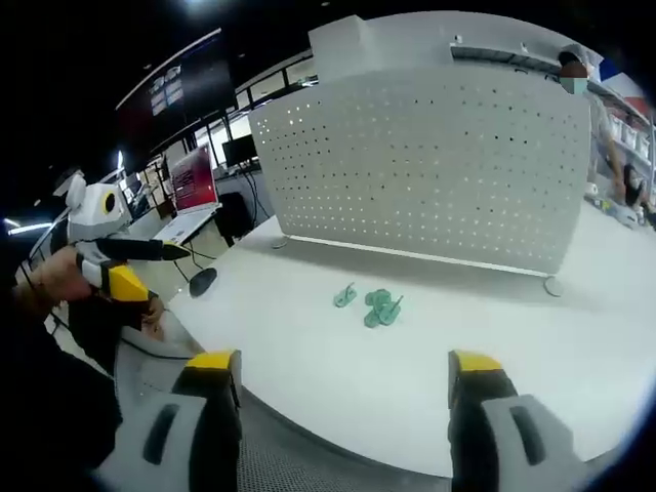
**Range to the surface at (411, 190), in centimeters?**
36.6 centimeters

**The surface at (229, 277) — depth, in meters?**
0.515 meters

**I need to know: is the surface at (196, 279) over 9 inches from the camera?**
Yes

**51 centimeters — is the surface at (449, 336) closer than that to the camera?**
Yes

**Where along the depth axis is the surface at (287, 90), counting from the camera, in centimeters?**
320.5 centimeters

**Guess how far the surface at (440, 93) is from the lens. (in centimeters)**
24.0 centimeters

